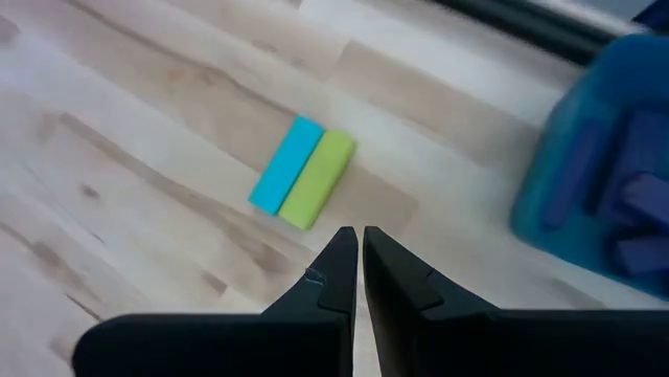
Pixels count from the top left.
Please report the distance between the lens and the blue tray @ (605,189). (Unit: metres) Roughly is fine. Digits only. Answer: 0.22
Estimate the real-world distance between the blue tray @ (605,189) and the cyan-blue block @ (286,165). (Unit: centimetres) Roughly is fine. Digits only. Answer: 22
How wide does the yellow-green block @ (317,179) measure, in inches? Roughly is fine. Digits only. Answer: 1
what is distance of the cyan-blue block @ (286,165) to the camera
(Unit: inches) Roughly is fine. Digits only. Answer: 10
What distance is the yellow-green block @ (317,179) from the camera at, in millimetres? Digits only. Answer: 251
